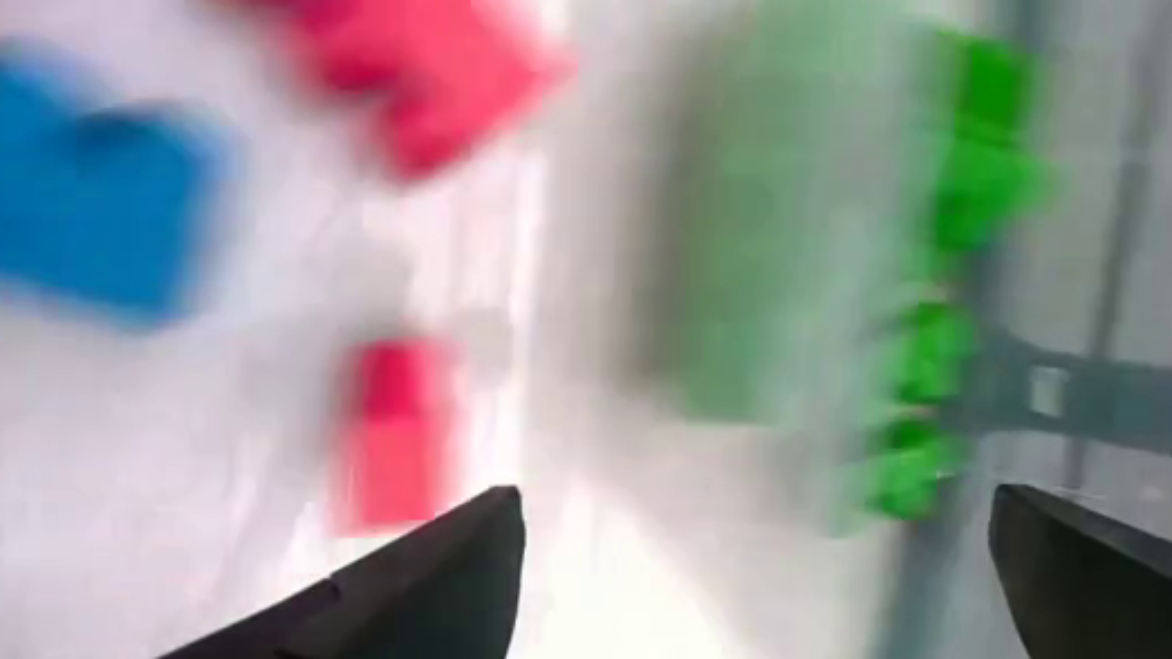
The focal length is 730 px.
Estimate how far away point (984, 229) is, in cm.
30.8
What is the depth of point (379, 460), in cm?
21.7
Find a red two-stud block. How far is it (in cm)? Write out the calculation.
Location: (400, 415)
Edge pixels: (348, 434), (451, 438)
Size in the image = √((451 − 348)² + (438 − 434)²) = 103 px
Physical size ≈ 2.9 cm
Distance from the camera = focal length × physical size / size in the image = 730 × 2.9 / 103 = 20.6 cm
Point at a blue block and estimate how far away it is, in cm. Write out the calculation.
Location: (90, 178)
Edge pixels: (49, 295), (96, 108)
Size in the image = √((96 − 49)² + (295 − 108)²) = 193 px
Physical size ≈ 5.0 cm
Distance from the camera = focal length × physical size / size in the image = 730 × 5.0 / 193 = 18.9 cm
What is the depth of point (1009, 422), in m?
0.322
